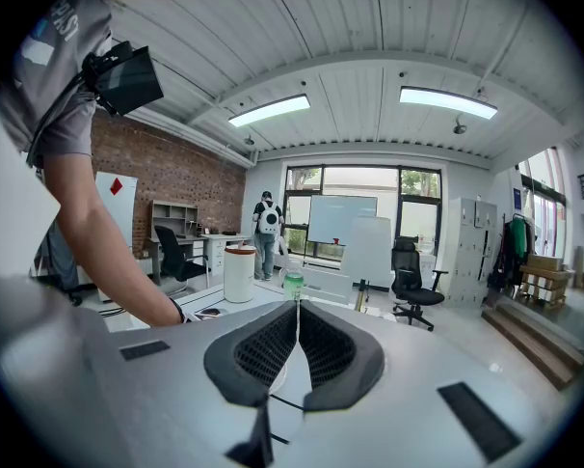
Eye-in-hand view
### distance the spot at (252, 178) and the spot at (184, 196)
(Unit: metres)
approximately 1.80 metres

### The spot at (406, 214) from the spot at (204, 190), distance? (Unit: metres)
approximately 4.19 metres

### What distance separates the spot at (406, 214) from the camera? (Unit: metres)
approximately 2.49 metres

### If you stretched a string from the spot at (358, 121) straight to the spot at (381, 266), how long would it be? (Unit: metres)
approximately 2.55 metres

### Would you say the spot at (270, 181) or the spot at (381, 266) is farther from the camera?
the spot at (270, 181)

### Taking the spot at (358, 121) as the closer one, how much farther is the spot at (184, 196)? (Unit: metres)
approximately 0.52 metres

